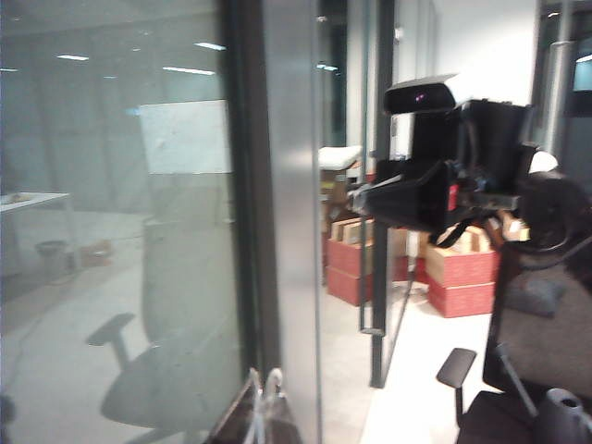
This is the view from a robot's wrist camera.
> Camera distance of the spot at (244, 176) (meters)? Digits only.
0.738
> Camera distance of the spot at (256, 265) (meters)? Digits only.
0.783
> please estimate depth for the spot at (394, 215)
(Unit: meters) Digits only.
0.345
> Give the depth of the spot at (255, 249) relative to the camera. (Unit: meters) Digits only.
0.776
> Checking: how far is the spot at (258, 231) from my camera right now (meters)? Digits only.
0.763
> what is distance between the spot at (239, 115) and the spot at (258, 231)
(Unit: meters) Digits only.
0.207
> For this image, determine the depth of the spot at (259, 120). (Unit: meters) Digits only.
0.703
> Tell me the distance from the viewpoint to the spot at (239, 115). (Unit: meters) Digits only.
0.716
